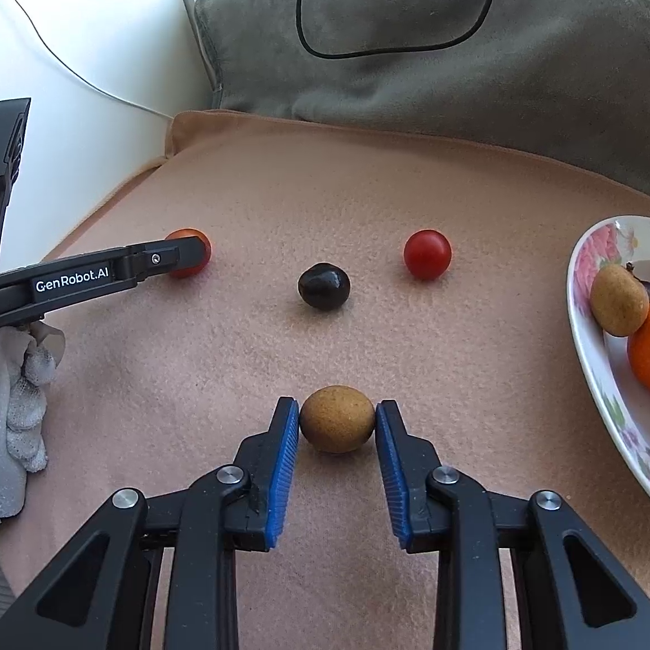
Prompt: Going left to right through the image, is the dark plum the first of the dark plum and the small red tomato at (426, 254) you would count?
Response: yes

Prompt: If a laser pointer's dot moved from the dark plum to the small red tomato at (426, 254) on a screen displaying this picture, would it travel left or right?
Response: right

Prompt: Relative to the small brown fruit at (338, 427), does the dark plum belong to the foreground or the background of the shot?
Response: the background

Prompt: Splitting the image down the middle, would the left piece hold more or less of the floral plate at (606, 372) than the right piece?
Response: less

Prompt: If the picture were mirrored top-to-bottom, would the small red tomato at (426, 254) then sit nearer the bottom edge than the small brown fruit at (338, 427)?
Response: yes

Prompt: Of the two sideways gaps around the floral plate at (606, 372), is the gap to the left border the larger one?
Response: yes

